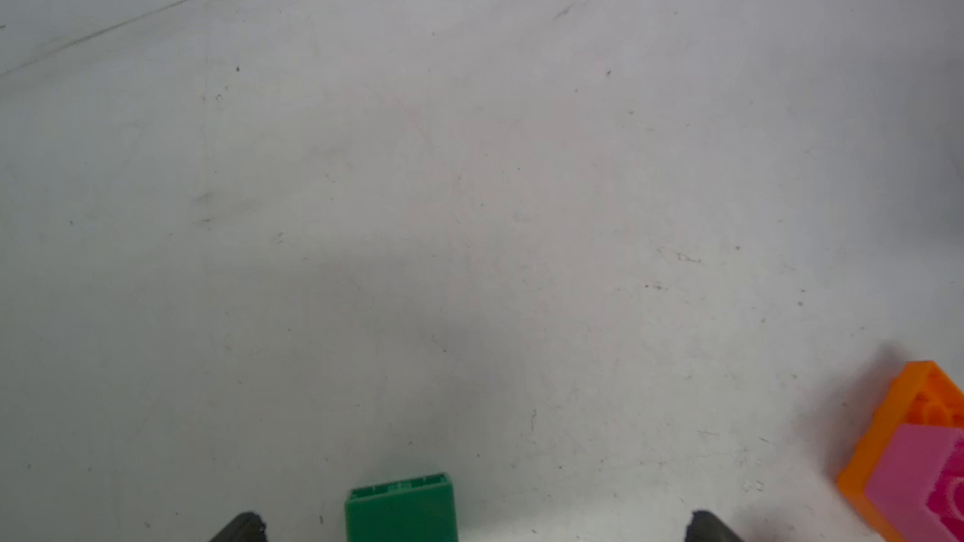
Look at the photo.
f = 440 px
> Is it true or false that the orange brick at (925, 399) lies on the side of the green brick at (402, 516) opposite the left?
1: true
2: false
1
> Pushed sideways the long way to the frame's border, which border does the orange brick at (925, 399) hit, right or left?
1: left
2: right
1
